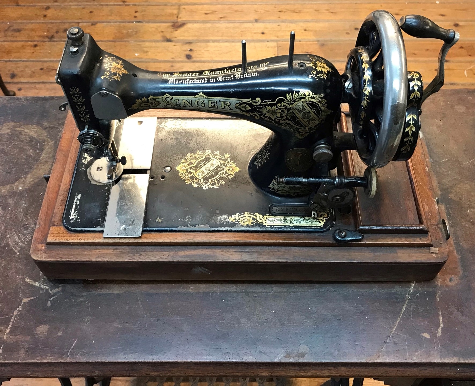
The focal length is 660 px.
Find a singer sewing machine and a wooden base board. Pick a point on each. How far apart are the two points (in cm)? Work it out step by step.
Singer sewing machine: pixel (245, 167), depth ≈ 82.4 cm
Wooden base board: pixel (256, 253), depth ≈ 77.5 cm
Difference in the image plane ≈ 10.3 cm
Depth difference = 82.4 - 77.5 = 4.9 cm
Total distance = √(difference in the image plane² + depth difference²) = √(10.3² + 4.9²) = 11.4 cm
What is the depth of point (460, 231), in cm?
84.9
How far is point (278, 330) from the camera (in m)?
0.783
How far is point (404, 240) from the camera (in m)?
0.772
